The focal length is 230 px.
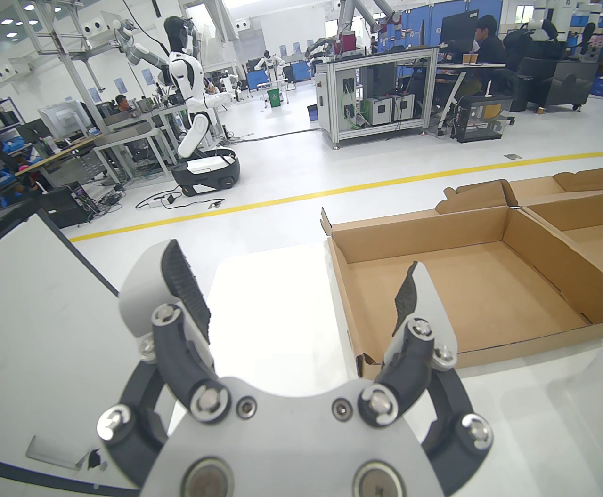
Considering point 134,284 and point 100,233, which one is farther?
point 100,233

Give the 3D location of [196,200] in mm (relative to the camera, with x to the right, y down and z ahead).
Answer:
(-1066, -564, 2438)

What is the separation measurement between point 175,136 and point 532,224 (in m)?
3.920

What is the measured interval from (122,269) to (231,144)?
285.1 cm

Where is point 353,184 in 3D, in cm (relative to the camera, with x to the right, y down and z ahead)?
(55.2, -63.0, 208.9)

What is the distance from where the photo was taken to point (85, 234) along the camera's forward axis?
2.277 m

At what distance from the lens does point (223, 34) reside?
5372 mm

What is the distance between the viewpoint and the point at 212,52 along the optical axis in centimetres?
546.1

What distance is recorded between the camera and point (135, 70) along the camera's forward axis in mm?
4519

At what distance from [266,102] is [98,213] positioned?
511.4 cm

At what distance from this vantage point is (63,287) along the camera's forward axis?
405 millimetres

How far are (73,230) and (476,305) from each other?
11.414 ft

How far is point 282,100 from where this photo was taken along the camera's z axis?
597.2 cm

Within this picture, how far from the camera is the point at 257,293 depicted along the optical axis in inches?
16.04

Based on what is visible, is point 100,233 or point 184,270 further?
point 100,233

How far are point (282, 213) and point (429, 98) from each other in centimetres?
232.9

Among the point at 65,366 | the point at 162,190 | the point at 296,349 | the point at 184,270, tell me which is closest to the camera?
the point at 184,270

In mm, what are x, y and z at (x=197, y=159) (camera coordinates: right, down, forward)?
(-1082, -1032, 2471)

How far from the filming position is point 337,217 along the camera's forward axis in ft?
5.747

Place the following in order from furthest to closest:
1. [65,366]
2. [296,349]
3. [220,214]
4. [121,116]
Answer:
[121,116], [220,214], [65,366], [296,349]

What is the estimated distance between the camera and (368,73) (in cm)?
263.6

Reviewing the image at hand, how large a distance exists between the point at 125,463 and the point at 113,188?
13.600 ft
